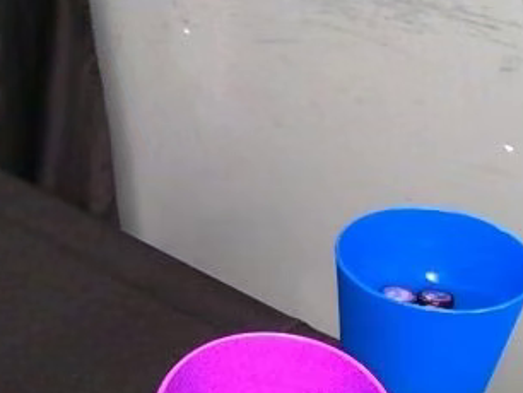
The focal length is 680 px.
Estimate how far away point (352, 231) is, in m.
0.235
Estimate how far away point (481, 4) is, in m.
0.555
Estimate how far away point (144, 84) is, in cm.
90.8
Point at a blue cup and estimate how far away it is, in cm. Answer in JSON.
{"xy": [434, 357], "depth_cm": 20.3}
